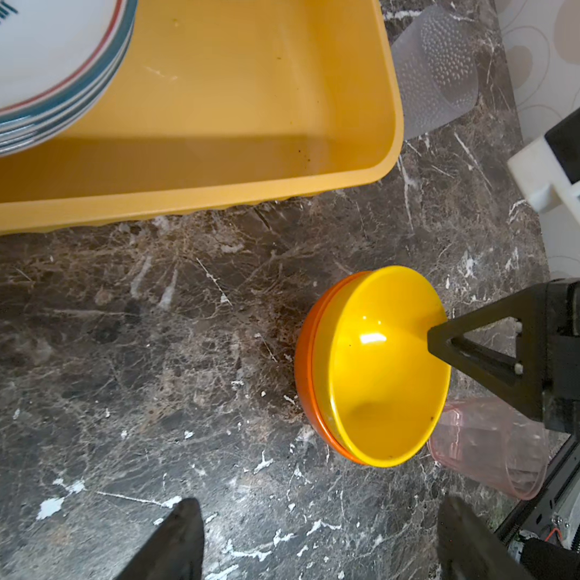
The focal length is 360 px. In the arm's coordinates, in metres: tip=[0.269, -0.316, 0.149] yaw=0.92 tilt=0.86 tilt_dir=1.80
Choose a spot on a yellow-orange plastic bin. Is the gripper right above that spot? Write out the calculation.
Yellow-orange plastic bin: at (250, 102)
Where the gripper would land: (167, 444)
Error right in the picture: about 0.041 m
Error up in the picture: about 0.211 m
Picture right, in the arm's axes = (cos(yaw), sin(yaw)) = (cos(0.92), sin(0.92)) = (0.606, 0.796)
Picture up, in the arm's axes = (-sin(yaw), cos(yaw)) = (-0.796, 0.606)
Move = error right * picture right + error up * picture up = 0.041 * (0.606, 0.796) + 0.211 * (-0.796, 0.606) = (-0.143, 0.161) m
New position = tip + move = (0.269, -0.316) + (-0.143, 0.161) = (0.126, -0.155) m
Length of the move = sqrt((-0.143)^2 + 0.161^2) = 0.215 m
Lined up (within 0.02 m)? 0.215 >= 0.02, so no
